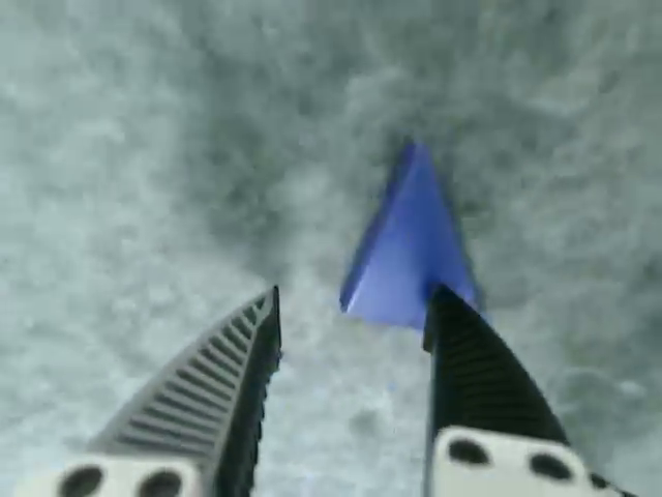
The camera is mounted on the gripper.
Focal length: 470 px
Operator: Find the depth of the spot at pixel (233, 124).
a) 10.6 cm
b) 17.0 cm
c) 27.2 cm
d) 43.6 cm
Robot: a
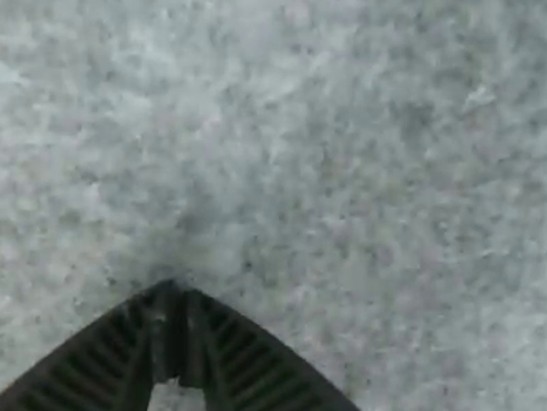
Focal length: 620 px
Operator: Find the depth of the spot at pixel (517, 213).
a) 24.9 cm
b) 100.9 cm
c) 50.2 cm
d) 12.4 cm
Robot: d
